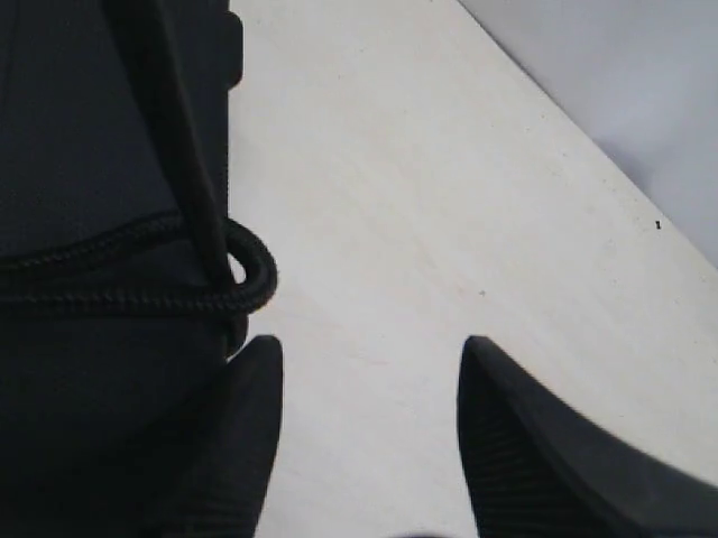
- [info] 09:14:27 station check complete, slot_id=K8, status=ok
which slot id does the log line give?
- the slot id in the log is K8.
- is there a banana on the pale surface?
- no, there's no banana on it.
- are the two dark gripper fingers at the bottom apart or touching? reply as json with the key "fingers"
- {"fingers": "apart"}
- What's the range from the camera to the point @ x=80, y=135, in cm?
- 15.3 cm.
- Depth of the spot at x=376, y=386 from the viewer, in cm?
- 24.4 cm.
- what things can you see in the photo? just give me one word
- cord
